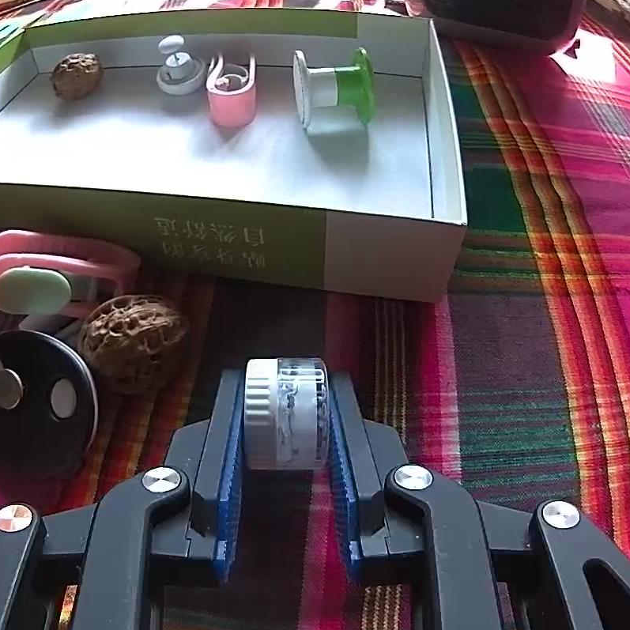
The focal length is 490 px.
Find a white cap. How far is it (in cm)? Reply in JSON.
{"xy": [287, 412], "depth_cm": 10.1}
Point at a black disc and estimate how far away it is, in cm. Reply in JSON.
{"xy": [34, 401], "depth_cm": 11.4}
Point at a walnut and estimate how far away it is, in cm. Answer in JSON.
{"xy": [75, 73], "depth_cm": 22.7}
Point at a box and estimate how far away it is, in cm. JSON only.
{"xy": [203, 224], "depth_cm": 14.0}
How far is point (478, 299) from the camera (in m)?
0.150
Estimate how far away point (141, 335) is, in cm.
11.9
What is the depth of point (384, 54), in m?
0.231
